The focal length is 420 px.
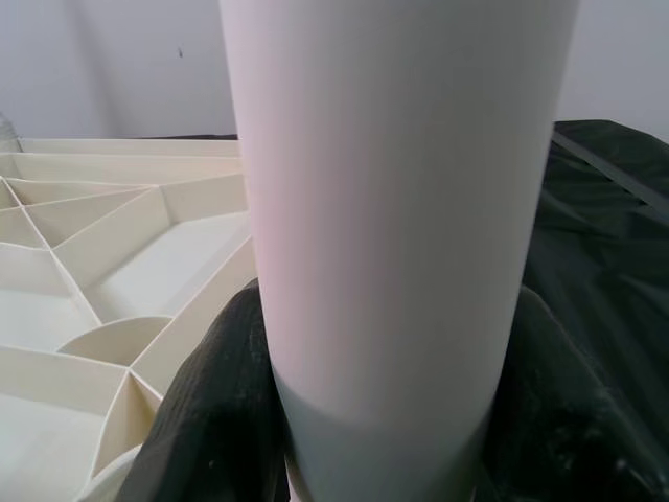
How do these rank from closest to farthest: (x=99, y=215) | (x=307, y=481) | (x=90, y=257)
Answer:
(x=307, y=481), (x=90, y=257), (x=99, y=215)

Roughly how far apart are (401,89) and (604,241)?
28.3 centimetres

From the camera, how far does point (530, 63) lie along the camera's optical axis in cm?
4.9

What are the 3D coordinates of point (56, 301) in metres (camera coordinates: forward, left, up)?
(0.232, 0.152, -0.032)

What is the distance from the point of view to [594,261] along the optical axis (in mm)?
253

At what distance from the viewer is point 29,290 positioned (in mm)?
248

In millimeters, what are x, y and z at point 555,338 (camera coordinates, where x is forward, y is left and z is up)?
(60, -32, -14)

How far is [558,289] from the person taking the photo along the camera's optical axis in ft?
0.765

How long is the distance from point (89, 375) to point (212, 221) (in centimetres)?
19.4

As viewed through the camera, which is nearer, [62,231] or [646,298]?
[646,298]

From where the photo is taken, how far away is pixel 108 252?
28.0cm

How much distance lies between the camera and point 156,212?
0.324 m

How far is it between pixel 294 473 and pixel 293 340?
0.025 m

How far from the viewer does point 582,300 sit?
22.4cm

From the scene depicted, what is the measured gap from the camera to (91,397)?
0.506 feet

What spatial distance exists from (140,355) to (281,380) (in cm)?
11.8

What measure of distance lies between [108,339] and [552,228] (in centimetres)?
27.2

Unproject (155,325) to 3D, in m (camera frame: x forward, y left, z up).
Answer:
(0.175, 0.074, -0.034)

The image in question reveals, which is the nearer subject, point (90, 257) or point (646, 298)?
point (646, 298)

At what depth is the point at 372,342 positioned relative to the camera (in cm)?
5.2

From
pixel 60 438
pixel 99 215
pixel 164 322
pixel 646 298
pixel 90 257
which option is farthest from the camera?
pixel 99 215

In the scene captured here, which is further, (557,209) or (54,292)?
(557,209)

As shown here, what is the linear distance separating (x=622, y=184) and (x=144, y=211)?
0.380 meters
